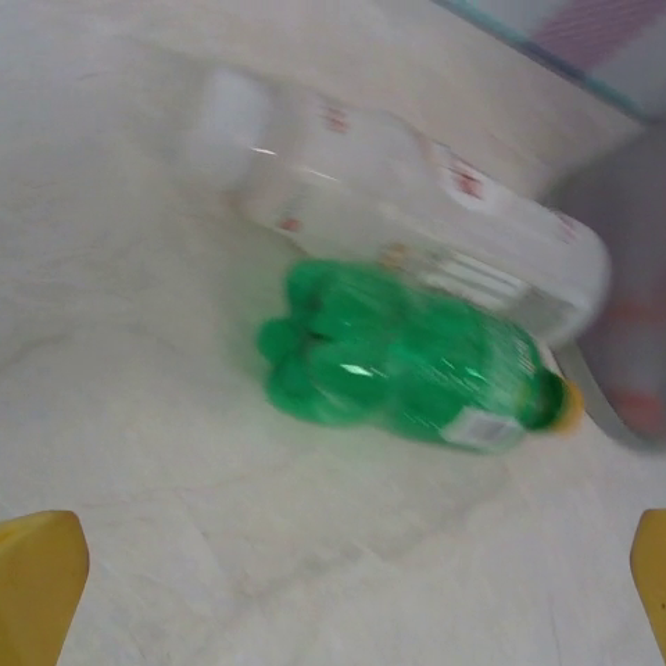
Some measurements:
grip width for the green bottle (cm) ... 5.5
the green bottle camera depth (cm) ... 18.3
